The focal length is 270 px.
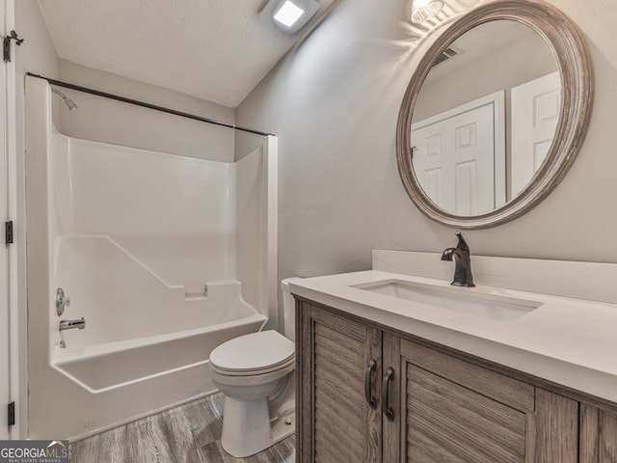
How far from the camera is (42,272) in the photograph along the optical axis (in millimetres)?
1409

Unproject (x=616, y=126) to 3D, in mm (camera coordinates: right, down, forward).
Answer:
(832, -282, 733)

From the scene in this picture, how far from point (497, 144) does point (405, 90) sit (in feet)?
1.63

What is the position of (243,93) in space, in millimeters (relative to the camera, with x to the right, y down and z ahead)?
(-646, -1374, 2695)

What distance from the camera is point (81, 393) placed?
1.48 m

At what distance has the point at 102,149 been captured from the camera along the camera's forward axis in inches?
86.3

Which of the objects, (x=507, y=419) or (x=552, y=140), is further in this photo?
(x=552, y=140)

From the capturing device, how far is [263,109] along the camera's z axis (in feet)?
7.97

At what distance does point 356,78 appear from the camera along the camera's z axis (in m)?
1.51

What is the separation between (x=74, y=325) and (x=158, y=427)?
0.77m

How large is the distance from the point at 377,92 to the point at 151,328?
2343mm

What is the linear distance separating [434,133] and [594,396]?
101 cm

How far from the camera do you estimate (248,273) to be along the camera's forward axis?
8.11ft

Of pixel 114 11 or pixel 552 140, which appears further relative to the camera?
pixel 114 11

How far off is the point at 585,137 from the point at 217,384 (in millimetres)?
1687

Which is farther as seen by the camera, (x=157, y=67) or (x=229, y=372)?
(x=157, y=67)

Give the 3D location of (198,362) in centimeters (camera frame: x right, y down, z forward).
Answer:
(-75, 89, 184)

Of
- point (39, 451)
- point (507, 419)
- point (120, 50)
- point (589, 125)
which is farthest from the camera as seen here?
point (120, 50)

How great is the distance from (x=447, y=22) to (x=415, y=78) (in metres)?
0.22

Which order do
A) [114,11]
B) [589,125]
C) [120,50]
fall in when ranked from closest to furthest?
1. [589,125]
2. [114,11]
3. [120,50]

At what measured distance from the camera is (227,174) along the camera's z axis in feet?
9.11

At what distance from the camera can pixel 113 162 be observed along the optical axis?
7.33ft

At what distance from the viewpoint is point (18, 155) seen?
1288 mm
